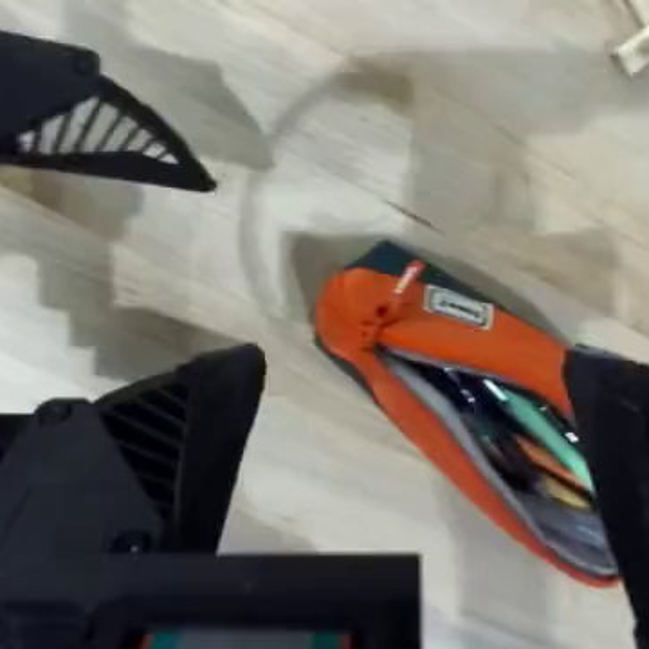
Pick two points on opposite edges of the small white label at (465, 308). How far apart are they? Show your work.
Physical span ≈ 3.7 cm
Endpoints: (427, 297), (492, 317)
Span in pixels = √((492 - 427)² + (317 - 297)²) = 68 px
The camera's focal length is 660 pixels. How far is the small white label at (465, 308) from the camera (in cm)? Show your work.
Distance from the camera = focal length × physical span / span in pixels = 660 × 3.7 / 68 = 35.9 cm
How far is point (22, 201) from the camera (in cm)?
36.2
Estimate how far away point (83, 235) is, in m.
0.37
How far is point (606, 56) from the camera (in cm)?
35.9
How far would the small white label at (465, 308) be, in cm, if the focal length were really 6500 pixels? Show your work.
Distance from the camera = focal length × physical span / span in pixels = 6500 × 3.7 / 68 = 353.7 cm
